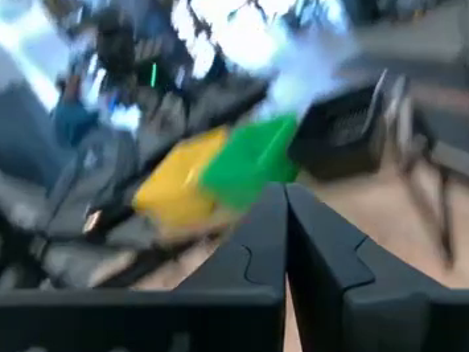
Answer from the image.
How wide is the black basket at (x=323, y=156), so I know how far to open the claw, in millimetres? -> Around 114 mm.
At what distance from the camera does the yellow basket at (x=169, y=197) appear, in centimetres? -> Around 64.3 cm.
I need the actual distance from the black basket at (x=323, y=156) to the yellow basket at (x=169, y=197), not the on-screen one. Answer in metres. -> Around 0.249 m.
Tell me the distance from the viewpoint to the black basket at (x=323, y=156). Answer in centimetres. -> Around 52.7 cm.
